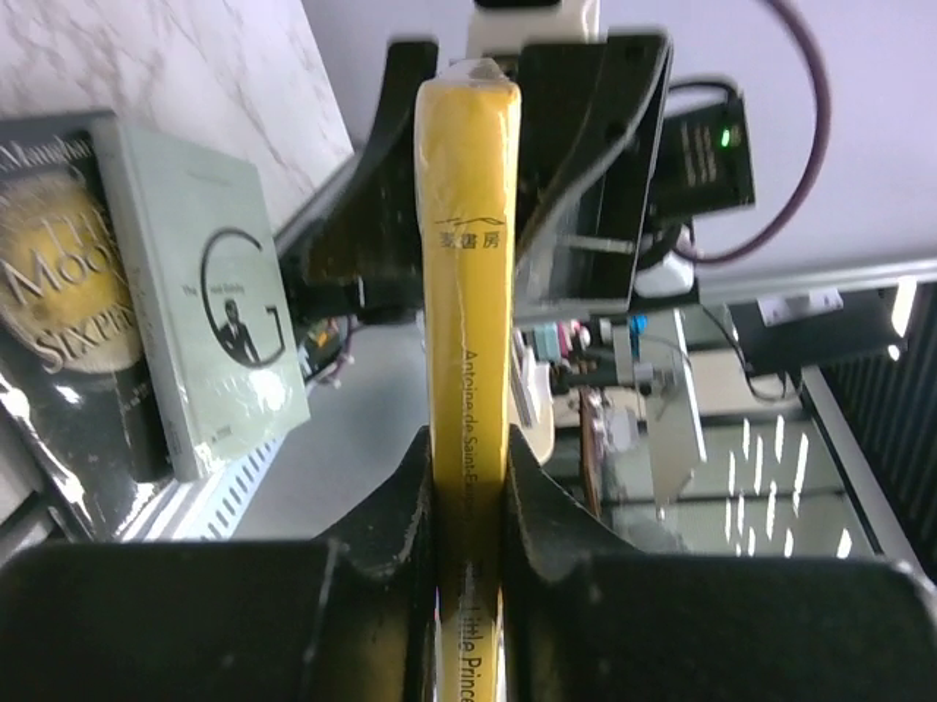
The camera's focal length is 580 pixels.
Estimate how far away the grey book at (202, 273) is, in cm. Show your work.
Actual span ≈ 21.4 cm
Edges: (171, 138), (245, 453)
Apparent span = √((245 - 171)² + (453 - 138)²) = 324 px
Distance = focal length · actual span / apparent span = 580 · 21.4 / 324 = 38.3 cm
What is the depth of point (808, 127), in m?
0.68
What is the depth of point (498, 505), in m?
0.09
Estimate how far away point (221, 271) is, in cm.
39.9
